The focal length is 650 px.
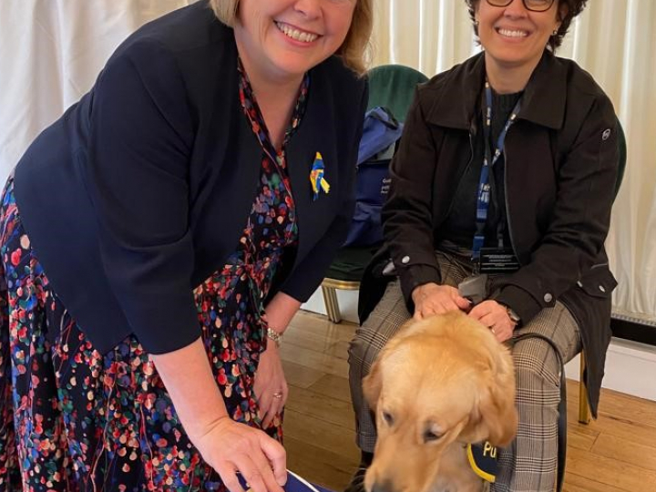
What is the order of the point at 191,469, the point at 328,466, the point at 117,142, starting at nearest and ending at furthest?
the point at 117,142
the point at 191,469
the point at 328,466

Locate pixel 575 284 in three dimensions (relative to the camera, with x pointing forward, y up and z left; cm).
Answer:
(162, -10, -63)

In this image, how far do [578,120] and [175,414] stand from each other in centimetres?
115

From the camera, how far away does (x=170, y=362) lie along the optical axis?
40.2 inches

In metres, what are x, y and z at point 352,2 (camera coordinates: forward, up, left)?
(1.08, 0.41, -0.04)

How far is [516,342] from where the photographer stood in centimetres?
148

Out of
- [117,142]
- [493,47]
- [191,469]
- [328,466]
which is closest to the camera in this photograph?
[117,142]

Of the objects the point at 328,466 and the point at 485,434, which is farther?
the point at 328,466

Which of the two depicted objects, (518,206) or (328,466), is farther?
(328,466)

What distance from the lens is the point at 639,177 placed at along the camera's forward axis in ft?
7.14

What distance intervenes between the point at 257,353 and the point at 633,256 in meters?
1.54

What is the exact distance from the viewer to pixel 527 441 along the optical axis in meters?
1.35

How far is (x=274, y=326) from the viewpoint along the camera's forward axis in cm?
139

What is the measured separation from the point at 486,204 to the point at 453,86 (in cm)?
33

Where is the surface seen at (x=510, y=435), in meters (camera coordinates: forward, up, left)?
(1.25, -0.37, -0.36)

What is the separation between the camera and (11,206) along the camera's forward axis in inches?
45.7

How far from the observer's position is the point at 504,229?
5.50 feet

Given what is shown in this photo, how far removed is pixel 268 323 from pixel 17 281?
483mm

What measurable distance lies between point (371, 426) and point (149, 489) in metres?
0.54

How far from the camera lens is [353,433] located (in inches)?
86.0

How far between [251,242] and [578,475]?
139 centimetres

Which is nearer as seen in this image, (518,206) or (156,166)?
(156,166)

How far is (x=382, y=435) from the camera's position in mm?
1262
